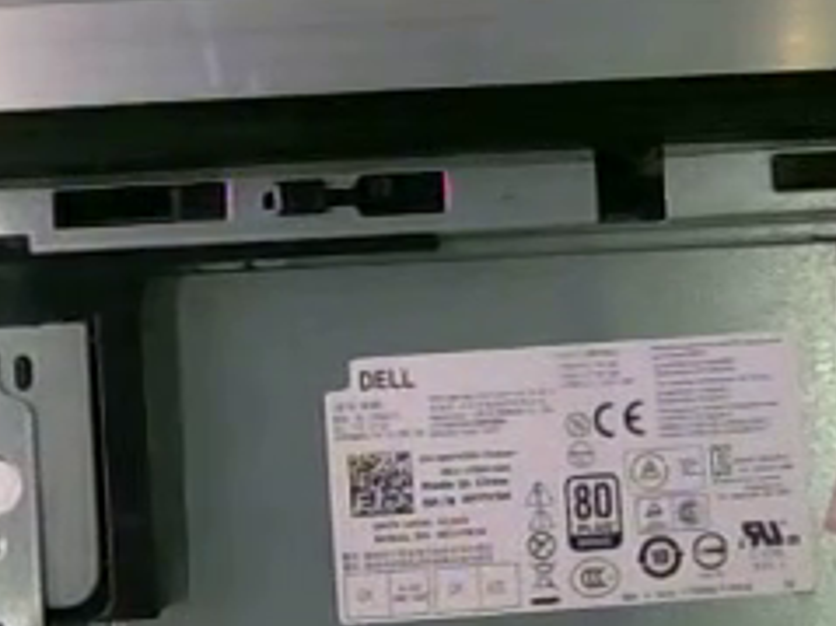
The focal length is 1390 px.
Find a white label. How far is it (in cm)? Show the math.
Location: (627, 470)
Edges: (330, 493), (801, 462)
Span in pixels = sqrt((801 - 330)^2 + (493 - 462)^2) = 472 px
True span ≈ 7.7 cm
Distance = focal length * true span / span in pixels = 1390 * 7.7 / 472 = 22.7 cm
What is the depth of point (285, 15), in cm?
38.5
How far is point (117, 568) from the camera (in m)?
0.210
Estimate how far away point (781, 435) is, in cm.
22.4
